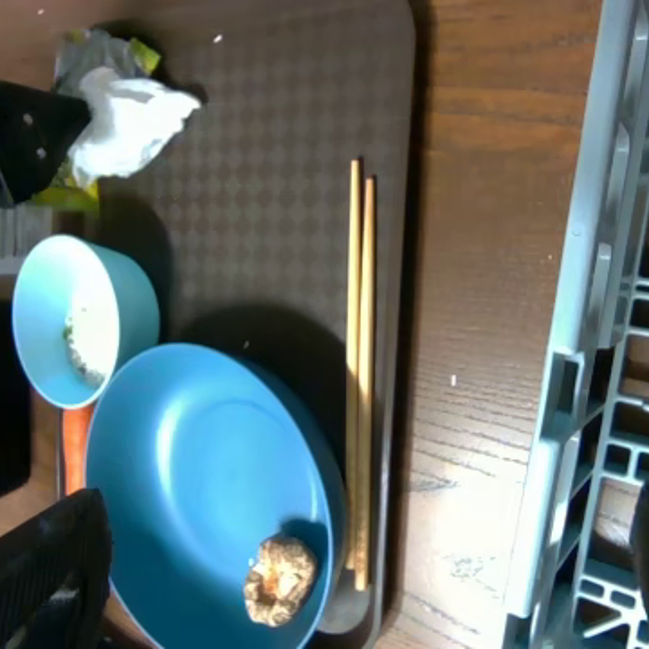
> what sideways move puts the gripper in line with the grey rack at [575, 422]?
A. 72 millimeters left
B. 72 millimeters right
B
> The light-blue cup is on the left or the right of the end effector?
A. left
B. right
A
> Estimate the distance from the fingertips to the bowl at [211, 469].
A. 202 millimeters
B. 331 millimeters
B
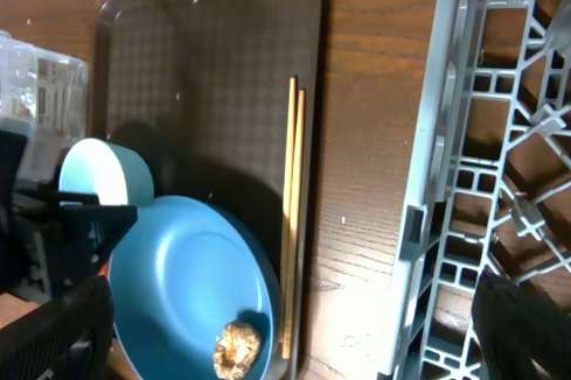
> what sideways move puts the gripper in line with the grey rack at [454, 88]?
A. 91 millimeters right
B. 91 millimeters left
A
> The light-blue cup at [104, 169] is on the left or the right of the end effector?
A. left
B. right
A
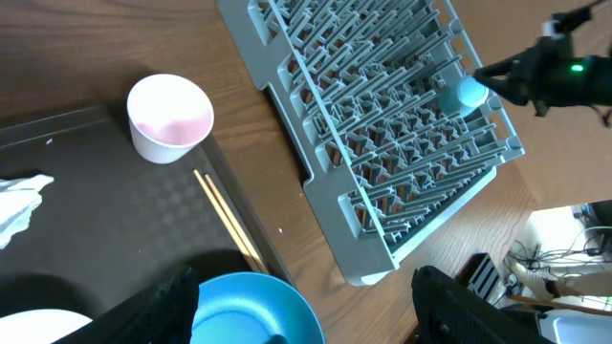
> what sideways move puts the gripper in line with the black tray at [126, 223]?
A. 189 millimeters left
B. 189 millimeters right
A
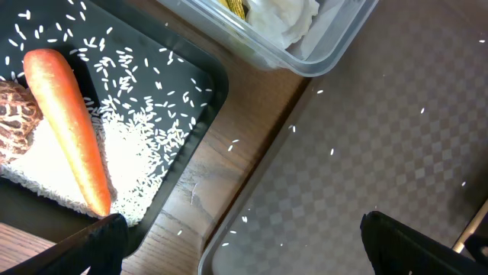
> what sideways move puts the gripper in line with the carrot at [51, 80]?
A. 146 millimeters left
B. 146 millimeters right
A
